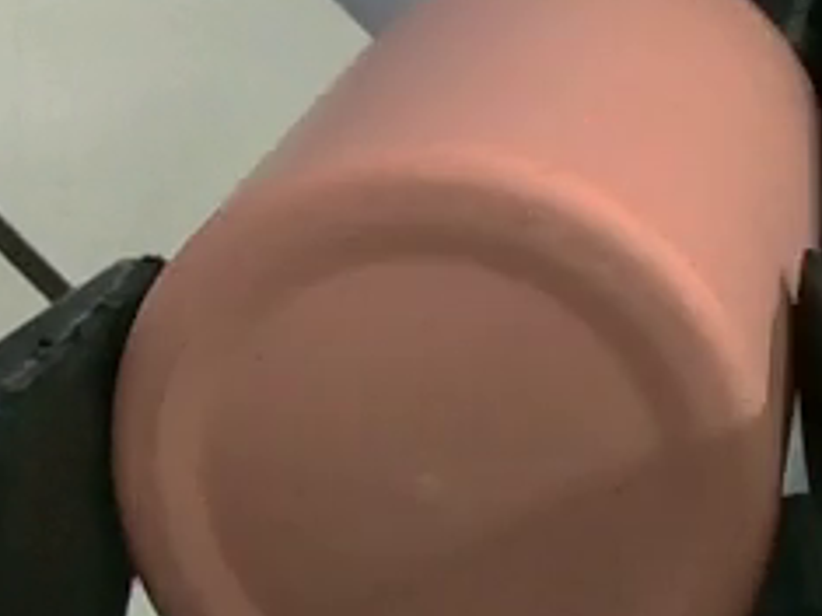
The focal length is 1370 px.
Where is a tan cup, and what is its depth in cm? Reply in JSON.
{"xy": [452, 393], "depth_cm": 11.4}
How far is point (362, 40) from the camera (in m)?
0.78
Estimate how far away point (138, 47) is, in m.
0.65
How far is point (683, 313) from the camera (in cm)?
11.3
